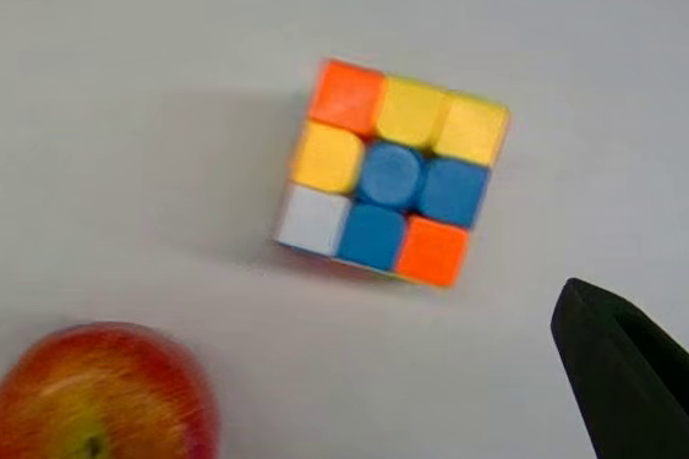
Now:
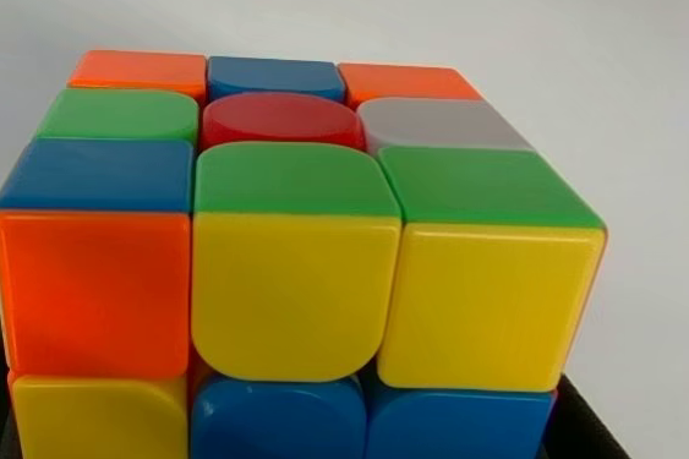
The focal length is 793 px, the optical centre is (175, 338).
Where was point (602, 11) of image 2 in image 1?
out of view
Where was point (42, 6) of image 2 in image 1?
out of view
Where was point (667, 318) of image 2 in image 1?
out of view
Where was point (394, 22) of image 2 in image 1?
out of view
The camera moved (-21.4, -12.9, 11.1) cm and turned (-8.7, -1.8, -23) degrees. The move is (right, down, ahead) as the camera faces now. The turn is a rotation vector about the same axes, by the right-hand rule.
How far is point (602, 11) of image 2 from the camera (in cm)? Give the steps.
Same point in image 1: out of view, so can't triangulate
Depth by eye ~ 20.4 cm
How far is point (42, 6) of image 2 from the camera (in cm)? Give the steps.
Same point in image 1: out of view, so can't triangulate
Depth by eye ~ 22.2 cm
